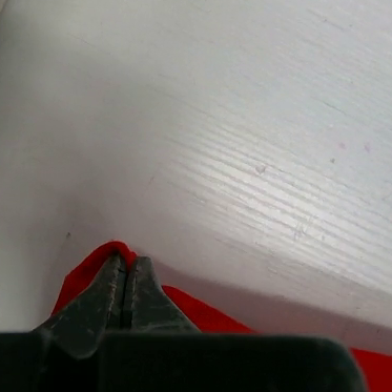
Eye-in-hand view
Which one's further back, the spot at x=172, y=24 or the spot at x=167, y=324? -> The spot at x=172, y=24
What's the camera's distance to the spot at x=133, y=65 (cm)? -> 18.1cm
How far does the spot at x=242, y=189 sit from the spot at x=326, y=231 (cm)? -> 4.3cm
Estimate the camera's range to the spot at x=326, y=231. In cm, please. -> 19.3cm
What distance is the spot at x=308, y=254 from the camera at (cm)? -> 19.4cm
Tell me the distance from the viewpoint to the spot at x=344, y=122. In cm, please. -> 19.0cm
